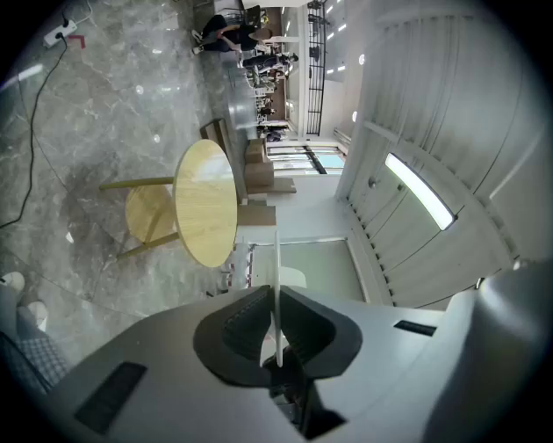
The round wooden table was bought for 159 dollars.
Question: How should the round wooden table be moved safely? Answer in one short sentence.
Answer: Grip it firmly on both sides and keep it level so it doesn't tip over.

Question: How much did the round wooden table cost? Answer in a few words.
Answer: 159 dollars

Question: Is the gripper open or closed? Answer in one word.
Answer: Closed

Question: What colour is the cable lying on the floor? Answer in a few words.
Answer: Black

Question: Please report the distance between the lens and the table seen at (207, 212). Round it.
Answer: 0.5 m

